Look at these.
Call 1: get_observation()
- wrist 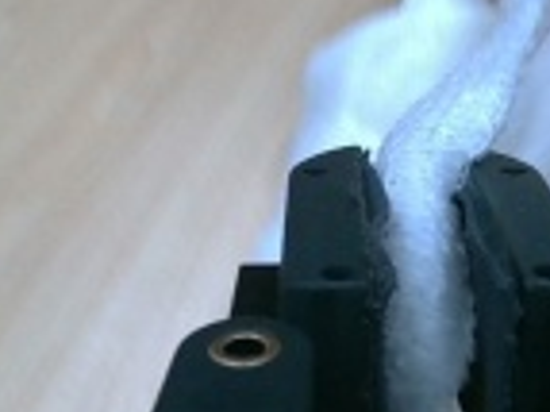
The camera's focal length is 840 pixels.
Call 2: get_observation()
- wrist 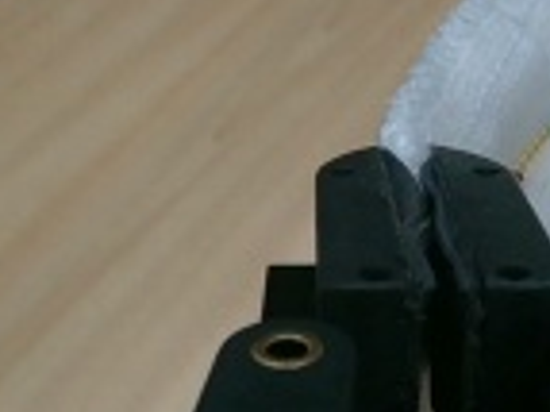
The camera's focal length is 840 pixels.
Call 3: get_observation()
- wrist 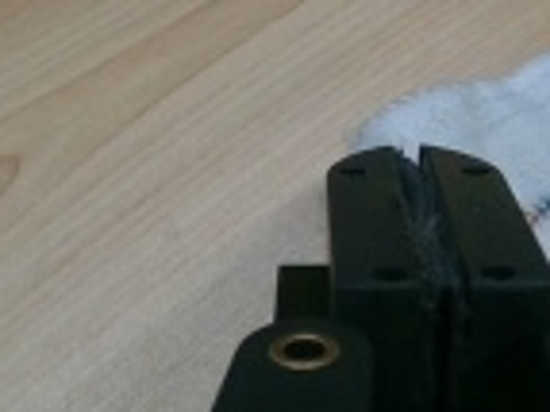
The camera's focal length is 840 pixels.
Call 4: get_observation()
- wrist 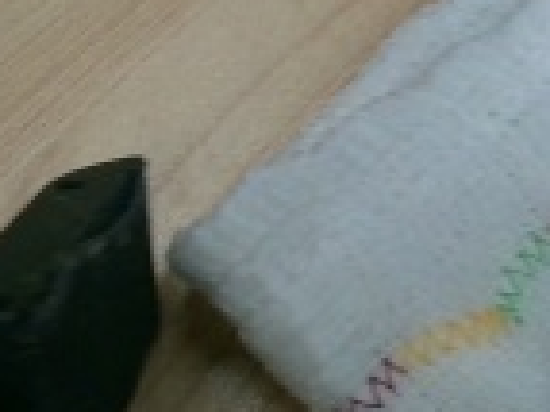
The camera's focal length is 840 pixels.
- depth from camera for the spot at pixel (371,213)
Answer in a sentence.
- In camera coordinates, the spot at pixel (371,213) has a depth of 8.7 cm.
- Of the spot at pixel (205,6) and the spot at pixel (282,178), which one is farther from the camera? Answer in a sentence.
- Of the pair the spot at pixel (282,178) and the spot at pixel (205,6), the one farther out is the spot at pixel (205,6).
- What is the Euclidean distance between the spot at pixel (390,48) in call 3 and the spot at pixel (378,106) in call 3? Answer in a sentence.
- As the crow flies, the spot at pixel (390,48) in call 3 to the spot at pixel (378,106) in call 3 is 1.6 cm.
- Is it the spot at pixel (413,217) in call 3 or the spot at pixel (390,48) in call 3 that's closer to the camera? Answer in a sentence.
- Comparing the spot at pixel (413,217) in call 3 with the spot at pixel (390,48) in call 3, the nearer to the camera is the spot at pixel (413,217) in call 3.
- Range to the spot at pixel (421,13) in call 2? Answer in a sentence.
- The depth of the spot at pixel (421,13) in call 2 is 36.4 cm.
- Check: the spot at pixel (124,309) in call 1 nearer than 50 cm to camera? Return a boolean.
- true
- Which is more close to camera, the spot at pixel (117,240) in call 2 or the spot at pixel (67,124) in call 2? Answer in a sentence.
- When the spot at pixel (117,240) in call 2 and the spot at pixel (67,124) in call 2 are compared by distance to the camera, the closer is the spot at pixel (117,240) in call 2.
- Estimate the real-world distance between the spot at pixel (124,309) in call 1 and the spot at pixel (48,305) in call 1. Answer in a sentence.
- The real-world distance between the spot at pixel (124,309) in call 1 and the spot at pixel (48,305) in call 1 is approximately 2.4 cm.
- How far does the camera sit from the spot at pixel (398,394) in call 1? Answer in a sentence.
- The scene depth at the spot at pixel (398,394) in call 1 is 9.3 cm.
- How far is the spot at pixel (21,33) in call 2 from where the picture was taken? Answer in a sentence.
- Measured from the camera, the spot at pixel (21,33) in call 2 is 42.1 cm away.
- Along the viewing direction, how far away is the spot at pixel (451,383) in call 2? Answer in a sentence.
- As far as I can tell, the spot at pixel (451,383) in call 2 is 8.6 cm from the camera.
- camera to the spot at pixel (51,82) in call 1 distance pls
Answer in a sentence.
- The scene depth at the spot at pixel (51,82) in call 1 is 30.8 cm.
